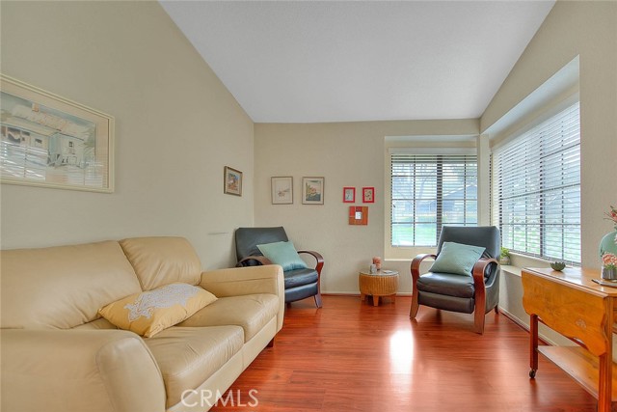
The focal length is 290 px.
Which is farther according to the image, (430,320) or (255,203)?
(255,203)

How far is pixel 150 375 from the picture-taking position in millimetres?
1050

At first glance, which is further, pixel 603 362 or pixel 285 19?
pixel 285 19

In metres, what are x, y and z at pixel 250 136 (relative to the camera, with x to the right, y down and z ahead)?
(-0.85, -1.01, 4.17)

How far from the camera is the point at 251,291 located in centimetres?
231

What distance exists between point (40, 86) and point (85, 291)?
3.54 ft

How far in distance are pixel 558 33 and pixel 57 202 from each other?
368 cm

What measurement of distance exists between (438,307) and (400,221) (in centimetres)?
162

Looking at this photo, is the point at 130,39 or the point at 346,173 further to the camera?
the point at 346,173

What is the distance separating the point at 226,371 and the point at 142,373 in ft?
2.12

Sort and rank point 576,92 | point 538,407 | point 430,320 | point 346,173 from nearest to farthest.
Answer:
point 538,407, point 576,92, point 430,320, point 346,173

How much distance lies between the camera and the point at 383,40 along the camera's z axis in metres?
2.72

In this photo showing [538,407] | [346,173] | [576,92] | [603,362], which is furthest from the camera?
[346,173]

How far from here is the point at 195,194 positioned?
2.79 meters

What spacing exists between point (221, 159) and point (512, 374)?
3.23 m

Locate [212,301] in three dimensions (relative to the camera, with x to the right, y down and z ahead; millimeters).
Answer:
(-687, 683, 2059)

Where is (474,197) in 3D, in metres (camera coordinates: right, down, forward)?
(2.43, -0.13, 4.20)

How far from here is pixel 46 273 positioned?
1.28m

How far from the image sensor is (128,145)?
2.04 metres

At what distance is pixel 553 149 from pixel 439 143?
1589 millimetres

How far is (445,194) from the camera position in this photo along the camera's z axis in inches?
168

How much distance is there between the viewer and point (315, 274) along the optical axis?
11.2 feet

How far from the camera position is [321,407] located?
1.65m
